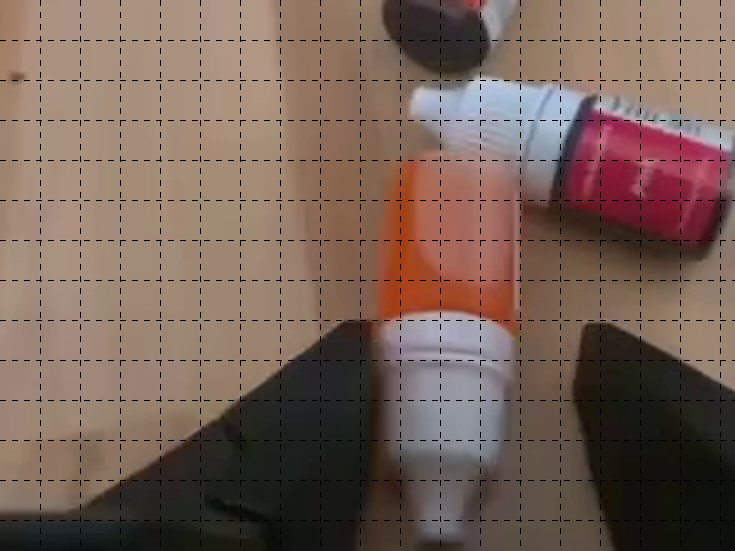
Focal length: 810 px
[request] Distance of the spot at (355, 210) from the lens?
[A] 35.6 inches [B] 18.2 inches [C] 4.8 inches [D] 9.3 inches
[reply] C
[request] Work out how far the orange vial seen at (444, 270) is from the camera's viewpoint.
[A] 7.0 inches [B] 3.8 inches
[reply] B
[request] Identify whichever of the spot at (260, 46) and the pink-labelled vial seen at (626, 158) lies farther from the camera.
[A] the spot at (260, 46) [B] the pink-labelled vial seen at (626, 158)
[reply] A
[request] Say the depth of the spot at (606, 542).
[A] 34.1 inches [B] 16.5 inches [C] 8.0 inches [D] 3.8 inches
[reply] D
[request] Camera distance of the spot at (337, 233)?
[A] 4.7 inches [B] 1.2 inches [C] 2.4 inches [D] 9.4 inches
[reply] A
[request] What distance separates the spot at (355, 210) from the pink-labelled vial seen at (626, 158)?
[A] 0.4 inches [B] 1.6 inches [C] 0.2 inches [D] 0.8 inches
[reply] B
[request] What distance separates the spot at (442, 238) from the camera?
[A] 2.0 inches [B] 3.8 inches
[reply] B
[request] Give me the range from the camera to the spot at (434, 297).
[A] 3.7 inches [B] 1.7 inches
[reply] A
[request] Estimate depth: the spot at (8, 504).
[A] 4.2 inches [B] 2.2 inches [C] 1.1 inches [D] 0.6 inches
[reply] A
